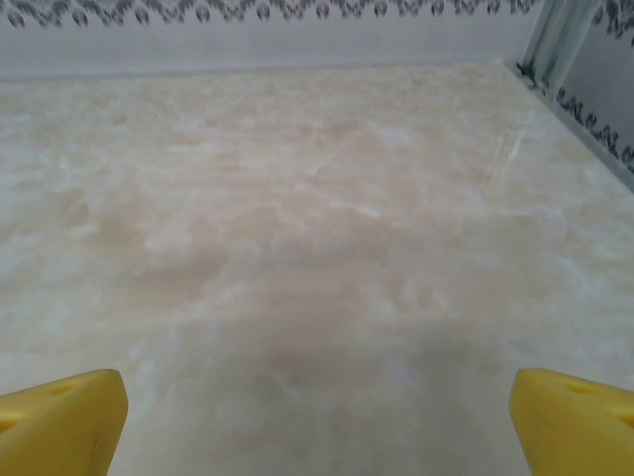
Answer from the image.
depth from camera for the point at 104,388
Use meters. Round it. About 0.09 meters
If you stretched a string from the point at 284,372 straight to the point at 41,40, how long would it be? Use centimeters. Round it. About 43 centimeters
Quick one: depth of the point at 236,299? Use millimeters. About 202 millimeters
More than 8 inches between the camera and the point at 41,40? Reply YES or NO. YES
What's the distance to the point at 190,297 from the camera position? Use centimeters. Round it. About 20 centimeters
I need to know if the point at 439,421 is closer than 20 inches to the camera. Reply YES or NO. YES
